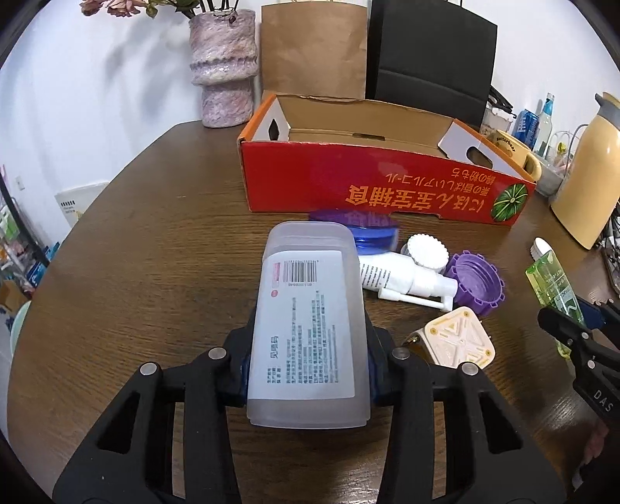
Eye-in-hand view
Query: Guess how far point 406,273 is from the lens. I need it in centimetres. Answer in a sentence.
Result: Point 406,273 sits about 13.8 cm away.
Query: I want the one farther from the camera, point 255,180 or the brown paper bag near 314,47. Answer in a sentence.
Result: The brown paper bag near 314,47 is the farther one.
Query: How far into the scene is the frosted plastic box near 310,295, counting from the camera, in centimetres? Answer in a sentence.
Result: That's 7.9 cm.
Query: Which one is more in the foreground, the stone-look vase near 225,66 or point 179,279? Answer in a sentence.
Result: Pretty sure it's point 179,279.
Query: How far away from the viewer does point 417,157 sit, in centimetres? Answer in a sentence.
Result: I'd estimate 16.6 cm.
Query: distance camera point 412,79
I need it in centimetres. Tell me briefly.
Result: Maybe 32.2 cm.
